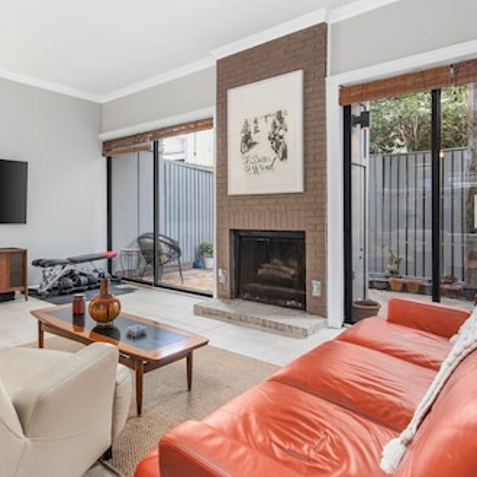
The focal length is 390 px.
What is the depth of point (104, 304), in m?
2.477
